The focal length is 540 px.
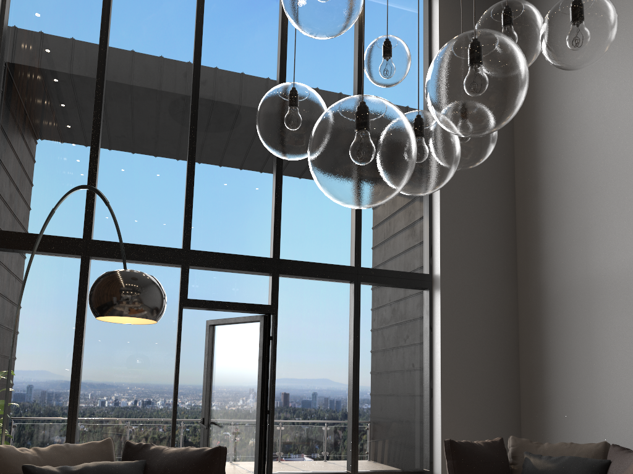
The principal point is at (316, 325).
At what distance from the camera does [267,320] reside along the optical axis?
5.28 m

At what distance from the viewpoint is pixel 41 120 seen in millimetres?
4871

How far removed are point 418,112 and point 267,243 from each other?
13.0 ft

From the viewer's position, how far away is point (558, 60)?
4.67 ft

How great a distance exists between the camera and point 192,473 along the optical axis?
3.09m

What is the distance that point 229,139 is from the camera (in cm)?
539

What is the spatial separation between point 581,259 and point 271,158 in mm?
3163

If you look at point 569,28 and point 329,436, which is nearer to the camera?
point 569,28

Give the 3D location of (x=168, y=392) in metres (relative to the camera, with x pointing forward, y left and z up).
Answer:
(4.93, 1.35, -0.61)

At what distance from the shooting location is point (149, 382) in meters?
4.89

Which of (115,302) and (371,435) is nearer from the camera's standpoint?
(115,302)

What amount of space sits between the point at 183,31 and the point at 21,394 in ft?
12.4

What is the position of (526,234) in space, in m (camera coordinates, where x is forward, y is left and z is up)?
(5.82, -2.26, 0.98)

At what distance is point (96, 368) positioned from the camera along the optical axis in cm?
477

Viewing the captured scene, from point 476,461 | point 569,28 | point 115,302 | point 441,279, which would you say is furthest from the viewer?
point 441,279

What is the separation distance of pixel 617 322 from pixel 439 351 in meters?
1.63

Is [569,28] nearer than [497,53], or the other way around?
[497,53]

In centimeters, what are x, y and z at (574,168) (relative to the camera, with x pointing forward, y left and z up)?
(522, -249, 151)

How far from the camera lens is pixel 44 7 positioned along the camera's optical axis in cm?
499

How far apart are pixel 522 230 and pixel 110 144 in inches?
169

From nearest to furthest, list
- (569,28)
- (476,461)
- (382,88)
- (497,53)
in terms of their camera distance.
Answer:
1. (497,53)
2. (569,28)
3. (476,461)
4. (382,88)

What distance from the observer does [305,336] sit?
17.7 ft

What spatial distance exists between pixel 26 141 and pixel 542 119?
507 cm
